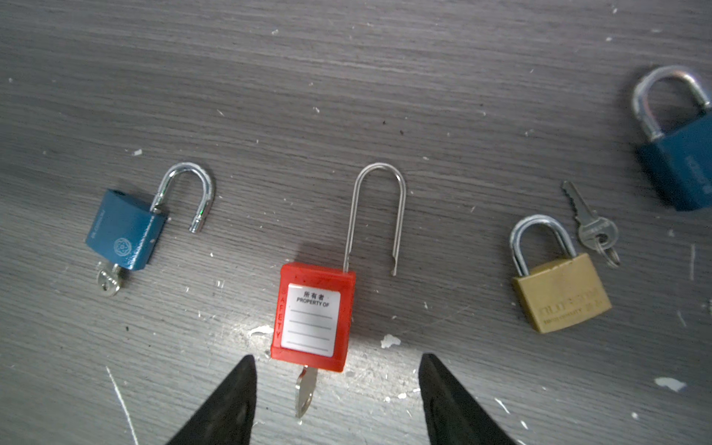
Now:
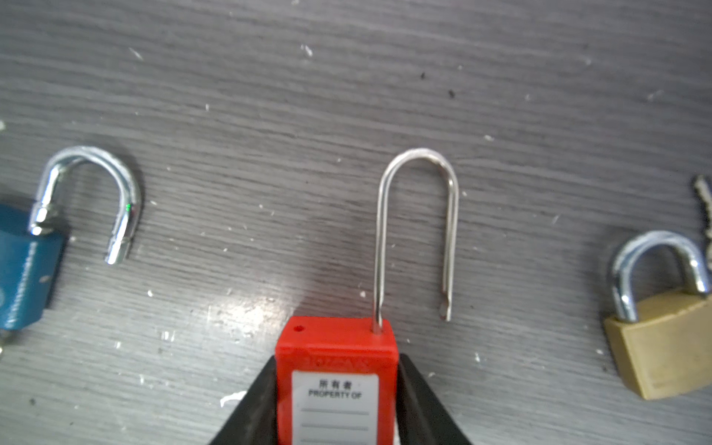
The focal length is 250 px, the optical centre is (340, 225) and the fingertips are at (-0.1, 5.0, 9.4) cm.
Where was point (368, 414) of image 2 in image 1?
[331, 318]
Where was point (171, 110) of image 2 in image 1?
[236, 143]
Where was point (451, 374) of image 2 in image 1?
[407, 317]
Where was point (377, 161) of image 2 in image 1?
[356, 172]
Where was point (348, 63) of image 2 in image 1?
[340, 116]
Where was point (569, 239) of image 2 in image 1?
[483, 222]
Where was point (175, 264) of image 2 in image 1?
[229, 235]
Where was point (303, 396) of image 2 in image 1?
[293, 301]
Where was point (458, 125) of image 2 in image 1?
[406, 151]
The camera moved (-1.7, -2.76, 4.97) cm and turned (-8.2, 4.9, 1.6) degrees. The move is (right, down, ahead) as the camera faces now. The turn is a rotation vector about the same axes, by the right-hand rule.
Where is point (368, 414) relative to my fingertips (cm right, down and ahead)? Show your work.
Same point in image 1: (331, 318)
Lens distortion: small
With the camera's turn undone = (331, 318) rotated by (8.2, -4.9, -1.6) degrees = (312, 280)
Disparity in y = 280 − 414 = -134 px
Pixels from centre = 280 − 225 = 55 px
Depth = (focal length × move down − pixels from centre × move ahead) / disparity = (250 × (-2.76) − 55 × 4.97) / (-134) = (-690 − 273.35) / (-134) = -963.35 / (-134) = 7.2 cm
Right of the camera ≈ 0.8 cm
Down from the camera ≈ 5.1 cm
From the fingertips = (right, down, depth) − fingertips = (0.8, 5.1, 7.2) − (-0.1, 5.0, 9.4) = (0.9, 0.1, -2.2) cm
Between the fingers? yes
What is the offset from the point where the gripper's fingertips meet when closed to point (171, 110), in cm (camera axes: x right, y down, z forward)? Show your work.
Same point in image 1: (236, 143)
Lens distortion: small, but non-square pixels can throw off triangulation
Depth ≈ 9.1 cm
Right of the camera ≈ -6.1 cm
Down from the camera ≈ -3.9 cm
From the fingertips = (right, down, depth) − fingertips = (-6.1, -3.9, 9.1) − (-0.1, 5.0, 9.4) = (-6.0, -8.9, -0.3) cm
Between the fingers? no
